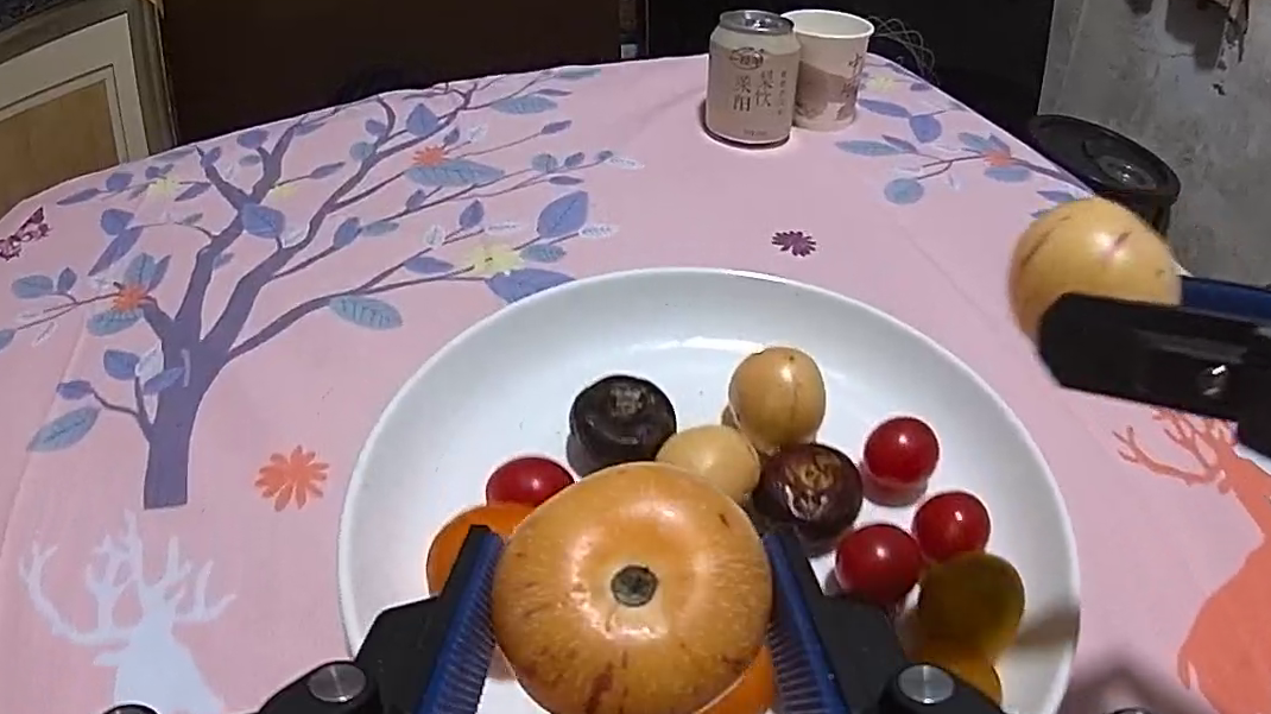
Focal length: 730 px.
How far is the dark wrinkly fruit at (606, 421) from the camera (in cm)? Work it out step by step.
True span ~ 4.0 cm
Opposite edges: (570, 427), (673, 411)
Span in the image = sqrt((673 - 570)**2 + (427 - 411)**2) = 104 px
Depth = focal length * true span / span in the image = 730 * 4.0 / 104 = 28.1 cm
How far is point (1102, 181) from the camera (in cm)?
119.4
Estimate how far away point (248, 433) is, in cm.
29.8
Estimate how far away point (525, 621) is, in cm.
10.0
